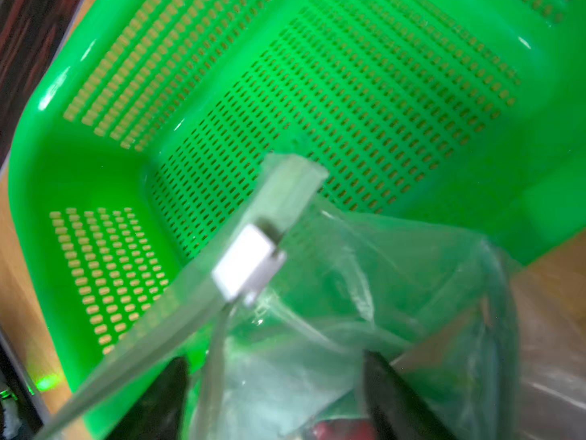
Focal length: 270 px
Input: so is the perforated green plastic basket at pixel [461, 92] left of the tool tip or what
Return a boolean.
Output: false
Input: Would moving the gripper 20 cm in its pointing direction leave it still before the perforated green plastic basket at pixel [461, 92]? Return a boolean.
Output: false
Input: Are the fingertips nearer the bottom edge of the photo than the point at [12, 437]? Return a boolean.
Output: false
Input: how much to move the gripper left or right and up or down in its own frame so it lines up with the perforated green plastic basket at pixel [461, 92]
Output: 13.0 cm right / 7.6 cm up
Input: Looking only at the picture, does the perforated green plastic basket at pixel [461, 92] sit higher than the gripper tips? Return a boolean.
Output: true
